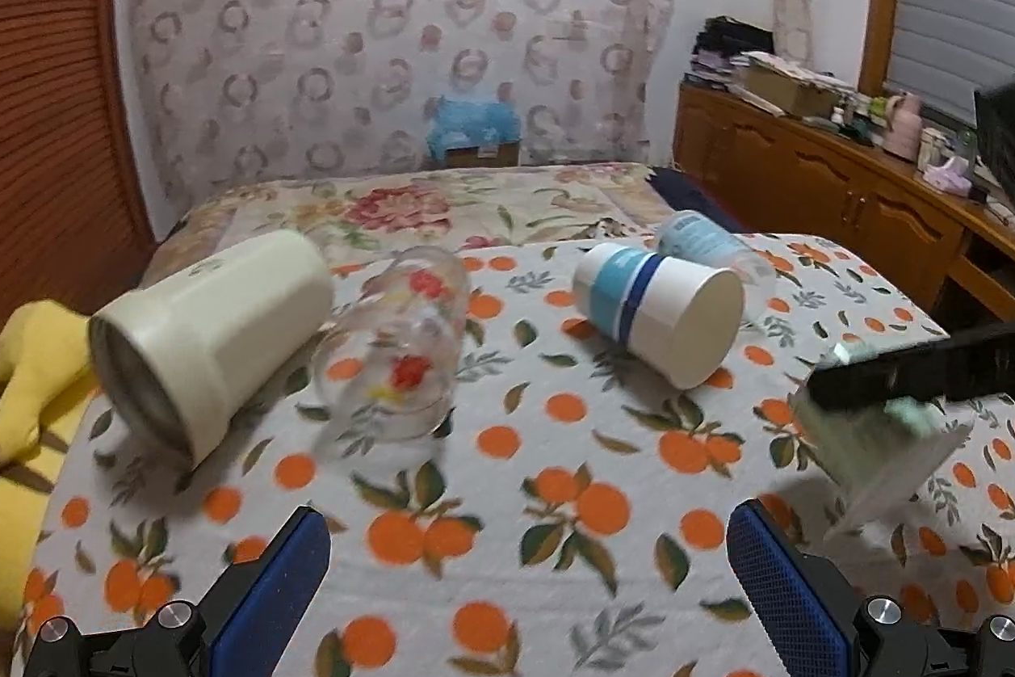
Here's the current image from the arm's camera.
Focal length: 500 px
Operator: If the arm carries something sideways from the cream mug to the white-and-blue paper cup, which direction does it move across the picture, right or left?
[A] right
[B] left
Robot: A
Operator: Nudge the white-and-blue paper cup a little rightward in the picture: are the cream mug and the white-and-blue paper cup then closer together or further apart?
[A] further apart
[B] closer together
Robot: A
